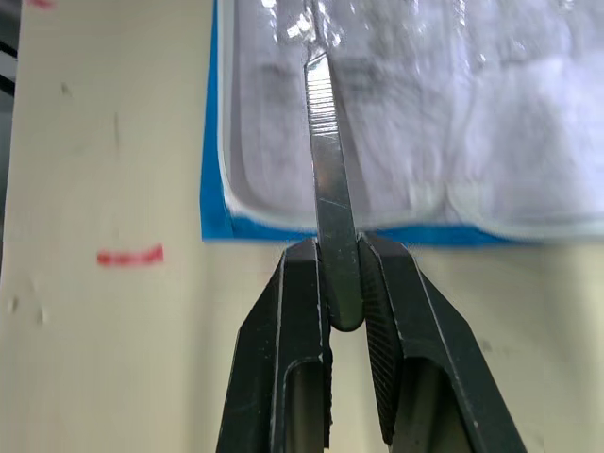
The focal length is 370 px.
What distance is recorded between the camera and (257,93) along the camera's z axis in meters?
0.13

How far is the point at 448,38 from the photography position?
130 mm

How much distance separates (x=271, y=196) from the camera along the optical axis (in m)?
0.13

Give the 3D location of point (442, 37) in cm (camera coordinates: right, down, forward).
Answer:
(5.0, -6.7, 13.1)

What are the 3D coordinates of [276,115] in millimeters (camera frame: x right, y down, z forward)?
(-9, -39, 131)

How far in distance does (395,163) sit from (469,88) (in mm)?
38

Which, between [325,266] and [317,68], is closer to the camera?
[325,266]

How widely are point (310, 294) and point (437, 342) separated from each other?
0.93 inches

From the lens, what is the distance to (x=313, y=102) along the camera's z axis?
11.5cm

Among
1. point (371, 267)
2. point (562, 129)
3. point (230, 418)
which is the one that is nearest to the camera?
point (230, 418)

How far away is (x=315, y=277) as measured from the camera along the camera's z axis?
0.07 metres

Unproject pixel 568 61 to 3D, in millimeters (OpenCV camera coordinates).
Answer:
(91, -55, 123)

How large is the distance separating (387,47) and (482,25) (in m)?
0.03

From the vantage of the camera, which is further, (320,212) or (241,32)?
(241,32)

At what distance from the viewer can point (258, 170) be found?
12.9cm

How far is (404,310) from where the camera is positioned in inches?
2.60

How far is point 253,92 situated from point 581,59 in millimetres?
113

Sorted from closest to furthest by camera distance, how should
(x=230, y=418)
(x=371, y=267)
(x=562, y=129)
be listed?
(x=230, y=418), (x=371, y=267), (x=562, y=129)

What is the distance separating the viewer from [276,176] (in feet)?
0.42

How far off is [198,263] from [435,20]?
5.20 inches

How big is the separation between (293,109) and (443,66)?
0.182 feet

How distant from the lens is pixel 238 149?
5.05 inches

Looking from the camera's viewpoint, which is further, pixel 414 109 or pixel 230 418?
pixel 414 109
